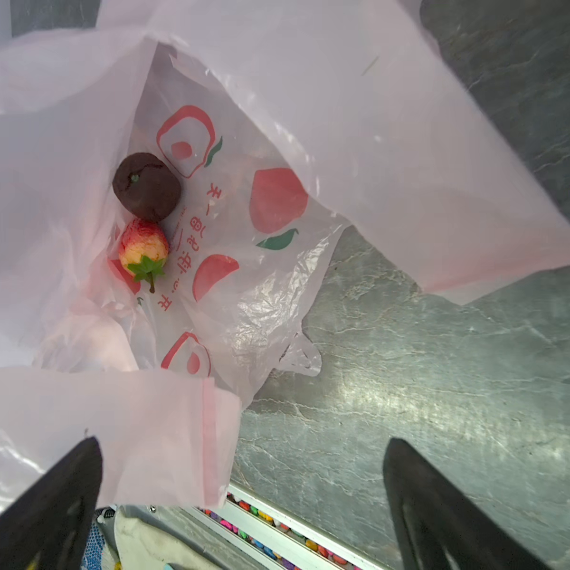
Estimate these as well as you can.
is the strawberry near (144, 249) narrow enough for a gripper opening of 0.082 meters?
[1] Yes [2] No
[1] Yes
Camera directions only: what left/right, up/down and forward/back move takes the dark brown-purple fruit near (147, 185) to the strawberry near (144, 249)?
[1] 0.007 meters to the left, 0.053 meters up, 0.015 meters forward [2] 0.007 meters to the left, 0.053 meters down, 0.015 meters forward
[2] 0.007 meters to the left, 0.053 meters down, 0.015 meters forward
